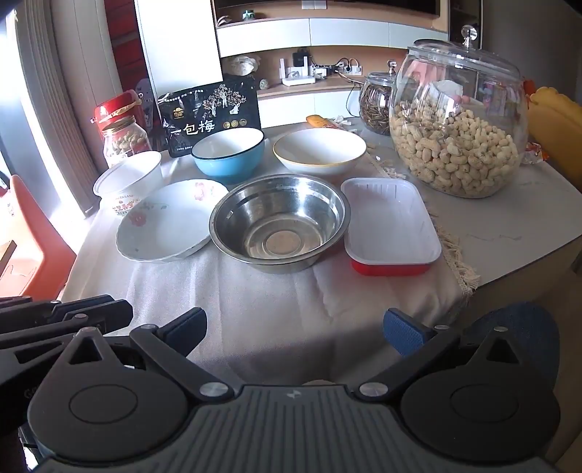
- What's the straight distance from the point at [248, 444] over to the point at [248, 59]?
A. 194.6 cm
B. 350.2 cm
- A. 194.6 cm
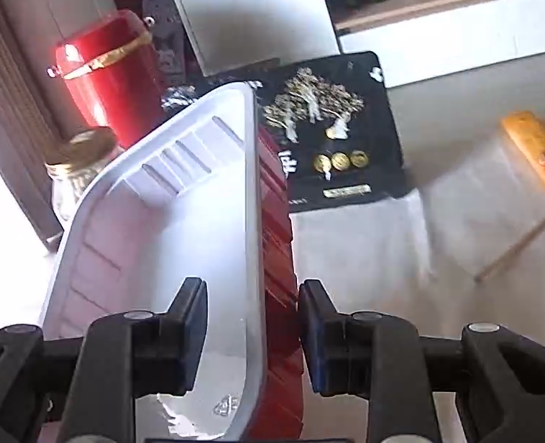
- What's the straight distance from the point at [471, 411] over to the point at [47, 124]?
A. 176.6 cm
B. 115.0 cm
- A. 176.6 cm
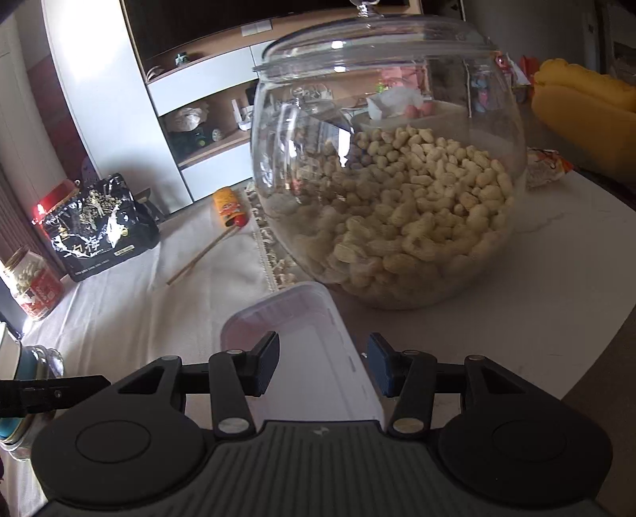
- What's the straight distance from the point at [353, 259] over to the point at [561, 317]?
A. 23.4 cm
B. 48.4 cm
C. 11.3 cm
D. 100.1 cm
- A. 23.4 cm
